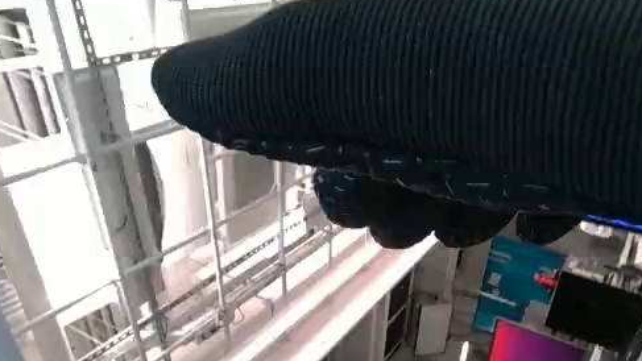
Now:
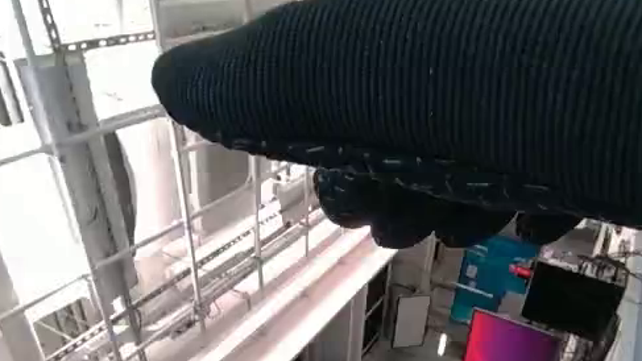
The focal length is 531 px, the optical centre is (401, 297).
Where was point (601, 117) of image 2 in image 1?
on the gripper
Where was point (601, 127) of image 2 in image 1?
on the gripper
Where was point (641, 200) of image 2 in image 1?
on the gripper
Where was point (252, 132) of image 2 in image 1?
on the gripper
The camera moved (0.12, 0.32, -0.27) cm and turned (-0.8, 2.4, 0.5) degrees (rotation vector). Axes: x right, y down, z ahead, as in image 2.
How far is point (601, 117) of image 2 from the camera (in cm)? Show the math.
In image 1: it moves with the camera, so can't triangulate
Estimated depth ≈ 5.9 cm
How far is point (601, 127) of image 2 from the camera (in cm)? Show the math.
In image 1: it moves with the camera, so can't triangulate
Estimated depth ≈ 5.9 cm
